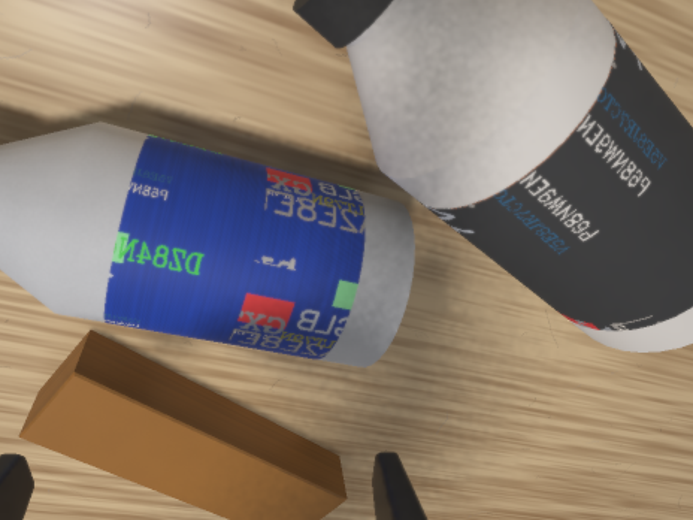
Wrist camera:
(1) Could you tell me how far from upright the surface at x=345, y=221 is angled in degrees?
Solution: 27
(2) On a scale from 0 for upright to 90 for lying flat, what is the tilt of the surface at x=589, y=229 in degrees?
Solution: 79
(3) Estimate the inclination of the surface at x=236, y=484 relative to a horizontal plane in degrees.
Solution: 0
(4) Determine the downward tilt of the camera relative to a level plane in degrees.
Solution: 56
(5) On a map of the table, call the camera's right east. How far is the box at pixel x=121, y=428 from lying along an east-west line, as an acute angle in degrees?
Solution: 44
